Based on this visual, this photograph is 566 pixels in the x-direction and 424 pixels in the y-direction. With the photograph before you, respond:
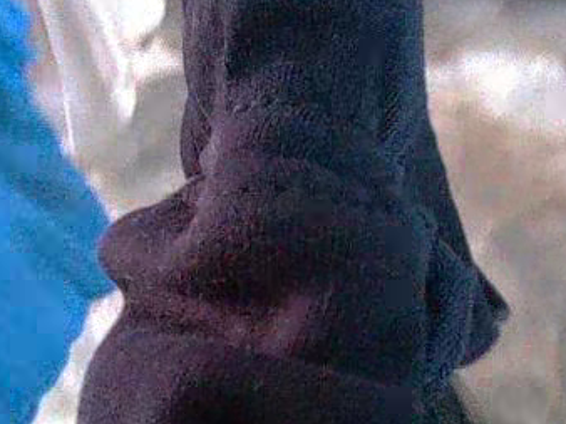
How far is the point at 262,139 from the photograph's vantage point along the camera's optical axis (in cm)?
7.0

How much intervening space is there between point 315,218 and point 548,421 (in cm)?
78.8

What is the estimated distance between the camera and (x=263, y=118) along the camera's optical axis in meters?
0.073

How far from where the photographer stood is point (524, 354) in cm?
80.8

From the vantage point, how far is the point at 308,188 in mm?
65

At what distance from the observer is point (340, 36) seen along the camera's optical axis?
78 millimetres

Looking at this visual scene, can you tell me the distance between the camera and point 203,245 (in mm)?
64

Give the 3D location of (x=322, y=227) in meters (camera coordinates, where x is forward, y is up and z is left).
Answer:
(0.062, -0.001, -0.003)

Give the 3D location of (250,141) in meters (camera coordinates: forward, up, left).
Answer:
(0.070, 0.007, 0.003)

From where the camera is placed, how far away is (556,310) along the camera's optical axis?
2.736ft

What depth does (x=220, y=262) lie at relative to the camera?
0.208ft

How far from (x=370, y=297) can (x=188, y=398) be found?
19mm

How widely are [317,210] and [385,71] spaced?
0.025m

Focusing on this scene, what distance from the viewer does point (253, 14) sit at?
0.260ft

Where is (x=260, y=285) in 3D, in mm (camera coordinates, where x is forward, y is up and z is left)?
(63, -7, 2)
